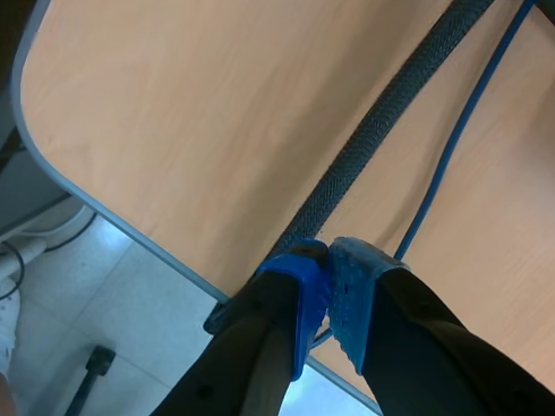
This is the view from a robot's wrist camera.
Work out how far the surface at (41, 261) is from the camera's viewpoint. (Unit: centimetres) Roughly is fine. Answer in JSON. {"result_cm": 102}
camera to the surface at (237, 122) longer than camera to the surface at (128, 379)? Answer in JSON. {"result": false}
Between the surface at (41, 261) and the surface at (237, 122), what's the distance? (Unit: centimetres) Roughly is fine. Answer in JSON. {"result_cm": 94}
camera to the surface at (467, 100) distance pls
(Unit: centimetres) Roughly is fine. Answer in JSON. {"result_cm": 25}
